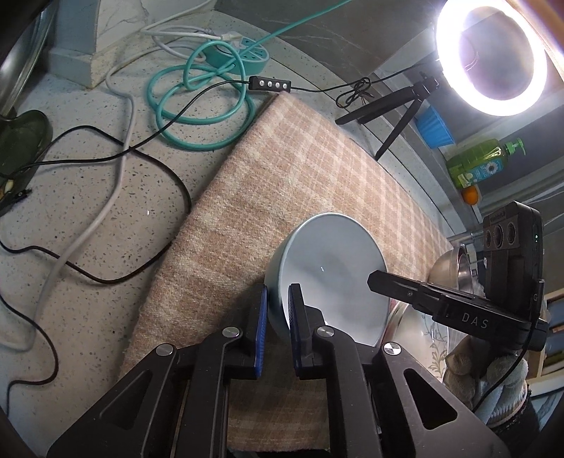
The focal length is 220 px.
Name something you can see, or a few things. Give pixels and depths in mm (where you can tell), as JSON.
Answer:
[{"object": "steel bowl", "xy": [453, 268], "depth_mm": 249}, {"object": "teal cable coil", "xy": [204, 95]}, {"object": "lit ring light", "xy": [492, 58]}, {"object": "pale blue bowl", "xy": [335, 278], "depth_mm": 173}, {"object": "green soap bottle", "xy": [483, 160]}, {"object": "checked cloth", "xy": [289, 169], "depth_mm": 218}]

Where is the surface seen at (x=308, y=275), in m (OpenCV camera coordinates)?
(0.023, 0.032, 0.162)

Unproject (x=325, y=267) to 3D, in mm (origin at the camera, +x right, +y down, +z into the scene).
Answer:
(38, 28, 169)

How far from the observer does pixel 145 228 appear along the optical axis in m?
0.162

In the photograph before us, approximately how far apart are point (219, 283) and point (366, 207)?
0.207 meters

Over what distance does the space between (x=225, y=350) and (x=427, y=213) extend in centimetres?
59.1

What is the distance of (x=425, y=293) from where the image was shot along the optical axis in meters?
0.125

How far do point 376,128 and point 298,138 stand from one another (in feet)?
0.954

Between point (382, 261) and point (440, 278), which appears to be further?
point (440, 278)

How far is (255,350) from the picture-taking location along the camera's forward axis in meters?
0.071

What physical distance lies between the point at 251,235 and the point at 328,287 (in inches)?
3.03

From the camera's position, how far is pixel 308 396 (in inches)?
6.38

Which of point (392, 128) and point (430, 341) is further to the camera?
point (392, 128)

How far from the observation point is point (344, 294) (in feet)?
0.566

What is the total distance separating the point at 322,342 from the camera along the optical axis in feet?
0.238

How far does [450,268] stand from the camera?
0.838 feet

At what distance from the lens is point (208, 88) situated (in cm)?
19.5

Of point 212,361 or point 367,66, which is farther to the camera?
point 367,66
